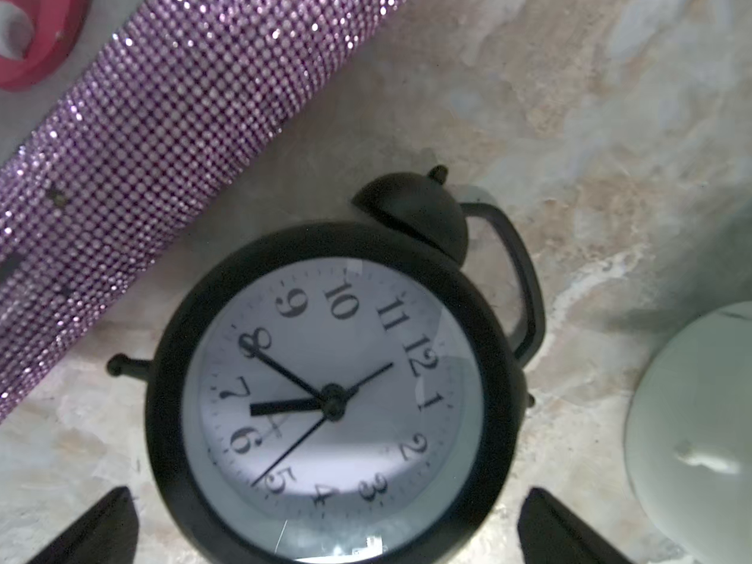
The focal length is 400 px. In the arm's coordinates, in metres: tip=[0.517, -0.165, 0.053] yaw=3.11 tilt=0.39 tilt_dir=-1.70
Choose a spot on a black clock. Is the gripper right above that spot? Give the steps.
Black clock: pixel (333, 397)
Where the gripper would land: (327, 489)
Gap right in the image ≈ 0.001 m
Gap up in the image ≈ 0.022 m
Image right, in the arm's axes = (cos(yaw), sin(yaw)) = (cos(3.11), sin(3.11)) = (-1.000, 0.032)
Image up, in the arm's axes = (-sin(yaw), cos(yaw)) = (-0.032, -1.000)
Move = gap right × image right + gap up × image up = 0.001 × (-1.000, 0.032) + 0.022 × (-0.032, -1.000) = (-0.002, -0.022) m
New position = tip + move = (0.517, -0.165) + (-0.002, -0.022) = (0.515, -0.187) m
Length of the move = √((-0.002)² + (-0.022)²) = 0.022 m
Lined up (within 0.02 m)? 0.022 ≥ 0.02, so no
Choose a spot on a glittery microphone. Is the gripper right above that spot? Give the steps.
Glittery microphone: pixel (147, 157)
Where the gripper would land: (327, 489)
Gap right in the image ≈ -0.042 m
Gap up in the image ≈ 0.076 m
Image right, in the arm's axes = (cos(yaw), sin(yaw)) = (cos(3.11), sin(3.11)) = (-1.000, 0.032)
Image up, in the arm's axes = (-sin(yaw), cos(yaw)) = (-0.032, -1.000)
Move = gap right × image right + gap up × image up = -0.042 × (-1.000, 0.032) + 0.076 × (-0.032, -1.000) = (0.040, -0.077) m
New position = tip + move = (0.517, -0.165) + (0.040, -0.077) = (0.557, -0.242) m
Length of the move = √(0.040² + (-0.077)²) = 0.087 m
Lined up (within 0.02 m)? 0.087 ≥ 0.02, so no
